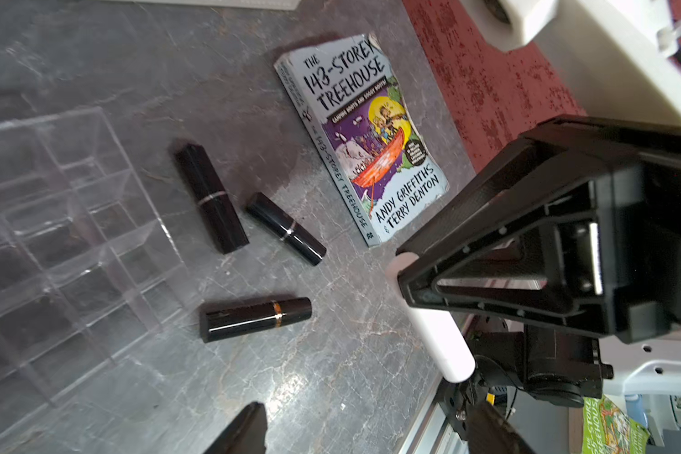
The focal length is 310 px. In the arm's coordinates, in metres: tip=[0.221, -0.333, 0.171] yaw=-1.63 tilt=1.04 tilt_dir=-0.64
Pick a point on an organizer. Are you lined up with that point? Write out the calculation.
Organizer: pixel (51, 236)
Where the gripper would land, going straight down: (206, 386)
Error right in the picture ≈ -0.093 m
Error up in the picture ≈ 0.076 m
Picture right, in the arm's axes = (cos(yaw), sin(yaw)) = (cos(-1.63), sin(-1.63)) = (-0.059, -0.998)
Picture up, in the arm's axes = (-sin(yaw), cos(yaw)) = (0.998, -0.059)
Move = error right × picture right + error up × picture up = -0.093 × (-0.059, -0.998) + 0.076 × (0.998, -0.059) = (0.081, 0.088) m
Target = tip + move = (0.221, -0.333) + (0.081, 0.088) = (0.302, -0.245) m
Length of the move = √(0.081² + 0.088²) = 0.120 m
Lined up (within 0.02 m)? 0.120 ≥ 0.02, so no
